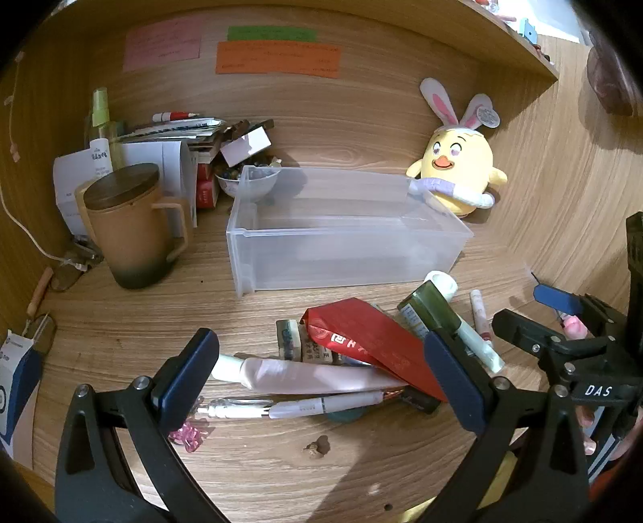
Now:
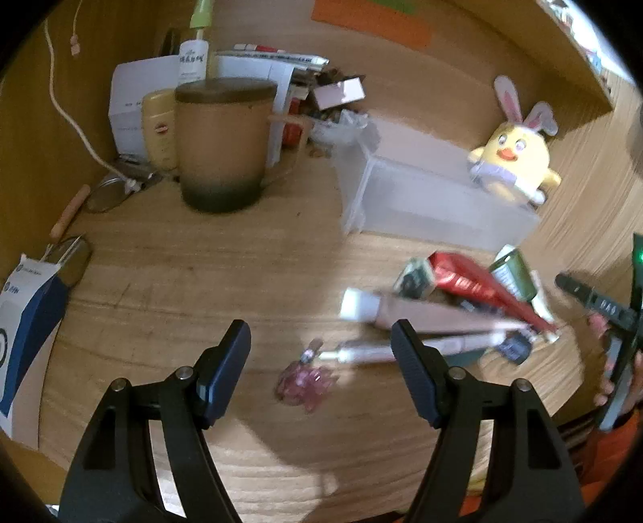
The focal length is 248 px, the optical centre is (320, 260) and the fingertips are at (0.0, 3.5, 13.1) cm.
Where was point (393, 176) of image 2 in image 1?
[267, 239]
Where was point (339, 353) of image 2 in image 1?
[209, 409]
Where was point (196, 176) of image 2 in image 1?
[114, 263]
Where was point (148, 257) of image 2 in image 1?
[91, 331]
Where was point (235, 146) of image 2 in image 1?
[131, 237]
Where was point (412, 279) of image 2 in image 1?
[285, 340]
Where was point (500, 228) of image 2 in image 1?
[429, 251]
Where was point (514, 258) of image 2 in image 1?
[422, 291]
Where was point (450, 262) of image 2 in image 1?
[321, 320]
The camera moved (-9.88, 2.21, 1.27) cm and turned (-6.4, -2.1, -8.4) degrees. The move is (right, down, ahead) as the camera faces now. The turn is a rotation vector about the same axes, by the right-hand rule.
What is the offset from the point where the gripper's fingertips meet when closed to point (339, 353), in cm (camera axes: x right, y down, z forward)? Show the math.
Same point in image 1: (209, 409)
Lens distortion: too large to triangulate
Depth by eye: about 14.1 cm
Right of the camera: about 1.1 cm
Down from the camera: about 5.6 cm
Offset = (right, down, depth) - fingertips = (1.1, 5.6, 14.1) - (0.0, 3.5, 13.1) = (1.1, 2.1, 1.0) cm
Between the fingers? no
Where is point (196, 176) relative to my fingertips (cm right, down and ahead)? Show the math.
Same point in image 1: (114, 263)
Lens distortion: too large to triangulate
Depth by eye: about 18.3 cm
Right of the camera: about -10.5 cm
Down from the camera: about -7.2 cm
Offset = (right, down, depth) - fingertips = (-10.5, -7.2, 18.3) - (0.0, 3.5, 13.1) = (-10.5, -10.7, 5.2) cm
Between the fingers? no
